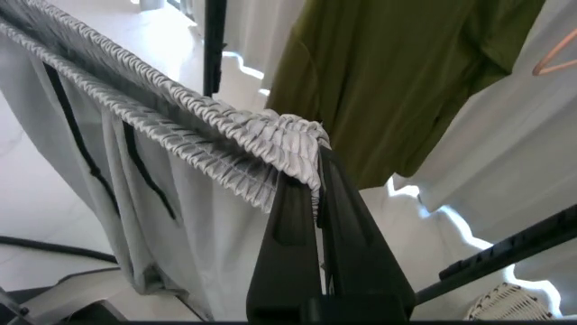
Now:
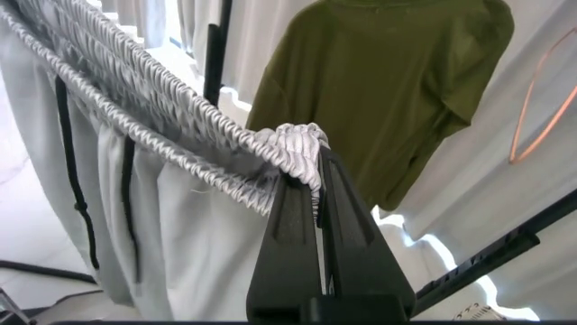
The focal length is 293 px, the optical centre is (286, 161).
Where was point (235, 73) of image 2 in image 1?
[239, 36]
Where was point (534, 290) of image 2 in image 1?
[557, 263]
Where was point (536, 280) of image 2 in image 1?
[562, 253]
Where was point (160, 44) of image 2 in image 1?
[158, 5]
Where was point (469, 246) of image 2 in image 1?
[489, 219]
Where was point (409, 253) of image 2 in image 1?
[424, 225]
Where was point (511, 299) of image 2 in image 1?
[531, 271]
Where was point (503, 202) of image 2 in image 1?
[532, 172]
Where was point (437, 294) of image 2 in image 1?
[466, 276]
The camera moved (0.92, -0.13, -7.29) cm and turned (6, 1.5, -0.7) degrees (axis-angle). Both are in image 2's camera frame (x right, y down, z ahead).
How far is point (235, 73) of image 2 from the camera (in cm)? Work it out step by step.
In image 1: (239, 36)
Lens distortion: small
With the camera's turn undone = (239, 36) rotated by (-6, -1.5, 0.7) degrees = (234, 70)
Disparity in y = 70 − 73 = -3 px, too small to triangulate
Estimated depth ≈ 167.2 cm
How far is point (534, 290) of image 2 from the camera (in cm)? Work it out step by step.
In image 1: (557, 263)
Lens distortion: too large to triangulate
Estimated depth ≈ 113.2 cm
